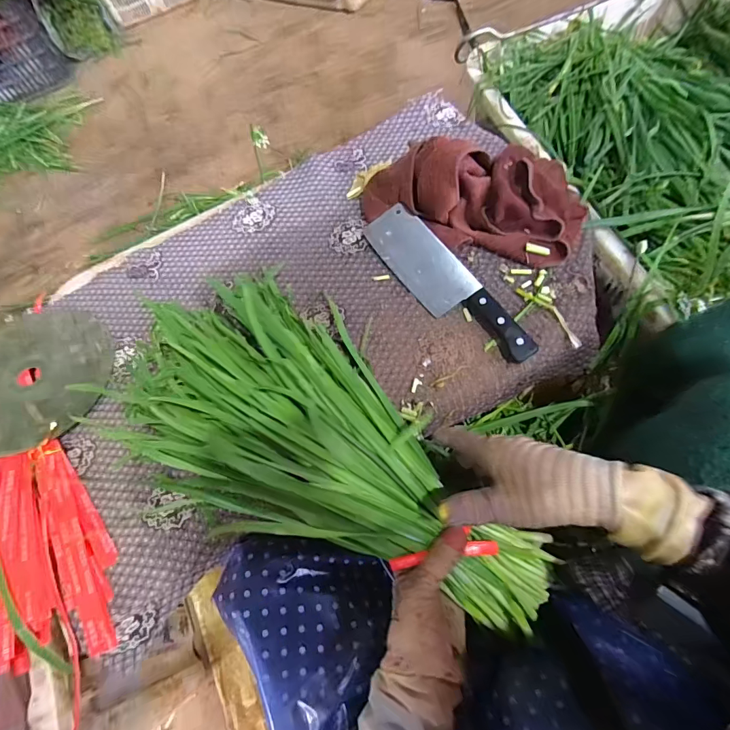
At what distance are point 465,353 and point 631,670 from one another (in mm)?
303

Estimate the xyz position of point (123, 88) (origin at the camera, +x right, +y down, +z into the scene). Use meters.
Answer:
(-0.848, -0.972, 1.384)

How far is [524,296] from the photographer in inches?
18.11

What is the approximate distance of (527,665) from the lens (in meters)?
0.328

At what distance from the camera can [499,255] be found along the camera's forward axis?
0.490m

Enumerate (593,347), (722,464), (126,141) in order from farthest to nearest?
(126,141)
(593,347)
(722,464)

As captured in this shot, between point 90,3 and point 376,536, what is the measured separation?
2.045 meters

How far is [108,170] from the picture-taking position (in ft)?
4.070

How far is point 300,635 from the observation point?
340 millimetres

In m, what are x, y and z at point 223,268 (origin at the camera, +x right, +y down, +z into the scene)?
(-0.198, -0.134, 0.551)

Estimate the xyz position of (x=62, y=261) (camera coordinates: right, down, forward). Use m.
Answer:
(-0.857, -0.293, 1.116)

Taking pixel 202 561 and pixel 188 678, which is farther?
pixel 188 678

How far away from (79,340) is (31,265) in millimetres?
860

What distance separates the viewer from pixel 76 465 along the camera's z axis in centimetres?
46.3

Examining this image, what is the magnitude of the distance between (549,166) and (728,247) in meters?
0.216

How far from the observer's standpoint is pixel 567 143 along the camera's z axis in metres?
0.600

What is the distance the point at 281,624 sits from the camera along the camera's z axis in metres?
0.339

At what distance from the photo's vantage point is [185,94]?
1.321 metres

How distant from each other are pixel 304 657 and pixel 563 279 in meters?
0.469

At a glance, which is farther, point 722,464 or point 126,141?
point 126,141

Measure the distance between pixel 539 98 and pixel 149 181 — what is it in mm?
1080

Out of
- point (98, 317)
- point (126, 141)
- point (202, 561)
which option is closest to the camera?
point (202, 561)

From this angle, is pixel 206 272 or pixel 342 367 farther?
pixel 206 272
